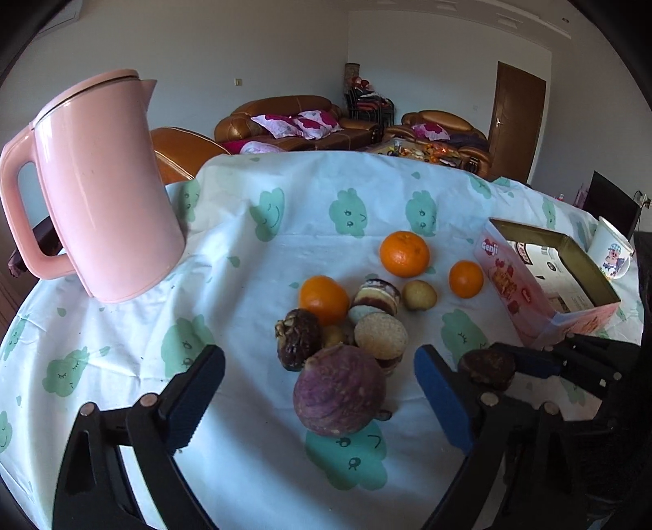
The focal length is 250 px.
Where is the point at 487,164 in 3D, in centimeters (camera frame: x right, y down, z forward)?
(221.6, -150.8, 246.3)

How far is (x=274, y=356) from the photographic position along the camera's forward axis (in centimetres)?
16.3

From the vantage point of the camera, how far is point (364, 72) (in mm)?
3262

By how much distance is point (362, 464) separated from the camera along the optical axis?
4.34 inches

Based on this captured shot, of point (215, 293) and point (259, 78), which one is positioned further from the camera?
point (259, 78)

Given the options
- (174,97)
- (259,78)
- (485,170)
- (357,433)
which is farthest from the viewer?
(485,170)

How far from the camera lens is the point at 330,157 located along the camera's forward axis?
0.964 feet

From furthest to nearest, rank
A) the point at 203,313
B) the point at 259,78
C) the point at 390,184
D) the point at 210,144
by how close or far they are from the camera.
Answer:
1. the point at 259,78
2. the point at 210,144
3. the point at 390,184
4. the point at 203,313

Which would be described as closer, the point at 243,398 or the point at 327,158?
the point at 243,398

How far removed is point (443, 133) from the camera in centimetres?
273.8

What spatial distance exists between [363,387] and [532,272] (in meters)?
0.291

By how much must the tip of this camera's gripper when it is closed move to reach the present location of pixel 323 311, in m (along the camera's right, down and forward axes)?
(0.004, -0.013, 0.037)

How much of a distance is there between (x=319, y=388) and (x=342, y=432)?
0.086 ft

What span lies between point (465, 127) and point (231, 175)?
4063 mm

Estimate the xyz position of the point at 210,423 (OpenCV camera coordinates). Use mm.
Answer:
(-62, 82, 115)

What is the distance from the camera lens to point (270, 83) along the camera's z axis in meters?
2.318

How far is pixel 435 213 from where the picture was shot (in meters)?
0.283

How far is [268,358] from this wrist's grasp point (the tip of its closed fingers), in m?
0.050

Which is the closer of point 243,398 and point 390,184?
point 243,398

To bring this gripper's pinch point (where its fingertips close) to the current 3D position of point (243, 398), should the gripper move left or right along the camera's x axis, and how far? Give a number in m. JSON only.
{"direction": "left", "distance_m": 0.047}

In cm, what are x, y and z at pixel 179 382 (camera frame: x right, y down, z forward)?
(-5.1, 3.8, 7.5)

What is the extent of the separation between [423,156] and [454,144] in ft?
5.371

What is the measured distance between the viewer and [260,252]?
0.799 feet

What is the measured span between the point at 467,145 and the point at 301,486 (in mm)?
3818

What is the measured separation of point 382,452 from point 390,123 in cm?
451.3

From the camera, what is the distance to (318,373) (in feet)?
0.358

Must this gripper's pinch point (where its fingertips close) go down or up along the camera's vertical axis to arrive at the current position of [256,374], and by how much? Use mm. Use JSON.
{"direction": "down", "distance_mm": 28}
